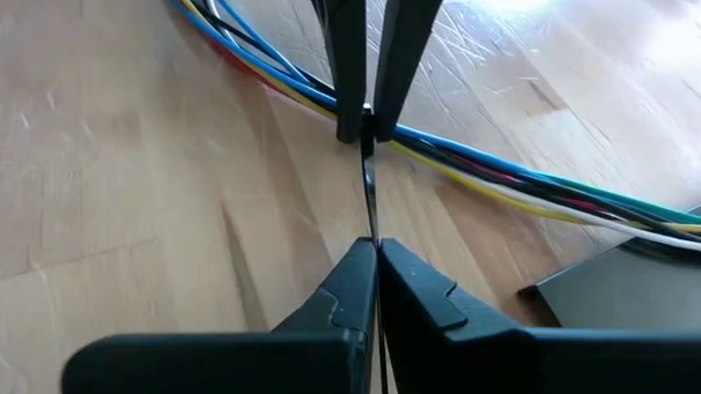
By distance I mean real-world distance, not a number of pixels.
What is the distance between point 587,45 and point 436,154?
0.138m

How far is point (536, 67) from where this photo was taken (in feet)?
0.599

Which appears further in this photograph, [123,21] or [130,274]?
[123,21]

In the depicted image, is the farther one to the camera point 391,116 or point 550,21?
point 550,21

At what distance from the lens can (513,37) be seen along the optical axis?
0.191 metres

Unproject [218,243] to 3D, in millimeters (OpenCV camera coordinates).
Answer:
(-38, 13, 107)

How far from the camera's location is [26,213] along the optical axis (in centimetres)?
10.1

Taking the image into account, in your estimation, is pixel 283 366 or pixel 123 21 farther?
pixel 123 21

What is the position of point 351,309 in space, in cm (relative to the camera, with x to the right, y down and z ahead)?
(0.0, 1.9, 6.4)

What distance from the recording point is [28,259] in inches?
3.76

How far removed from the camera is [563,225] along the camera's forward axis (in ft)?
0.441

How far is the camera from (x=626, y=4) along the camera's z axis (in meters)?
0.237

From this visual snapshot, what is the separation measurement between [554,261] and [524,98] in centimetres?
7.9

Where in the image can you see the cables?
[529,181]

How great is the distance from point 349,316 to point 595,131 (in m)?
0.159

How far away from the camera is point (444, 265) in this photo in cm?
11.8

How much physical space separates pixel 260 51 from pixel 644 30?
0.230 meters

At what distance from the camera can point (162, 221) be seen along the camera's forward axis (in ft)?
0.353
